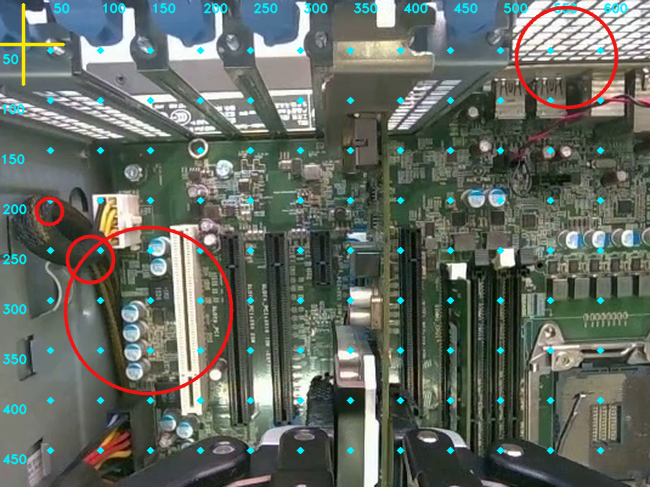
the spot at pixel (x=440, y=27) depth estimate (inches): 4.3
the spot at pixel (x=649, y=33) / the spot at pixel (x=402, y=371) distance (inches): 6.4
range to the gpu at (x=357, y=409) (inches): 5.0
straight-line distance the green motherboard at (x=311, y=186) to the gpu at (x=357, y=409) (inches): 4.7
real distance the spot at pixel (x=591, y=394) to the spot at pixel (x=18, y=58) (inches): 10.2
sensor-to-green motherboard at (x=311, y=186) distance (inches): 8.7
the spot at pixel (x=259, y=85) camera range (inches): 5.3
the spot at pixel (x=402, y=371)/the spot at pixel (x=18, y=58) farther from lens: spot at pixel (x=402, y=371)
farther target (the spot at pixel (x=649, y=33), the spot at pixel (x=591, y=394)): spot at pixel (x=591, y=394)
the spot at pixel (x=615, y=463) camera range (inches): 9.0
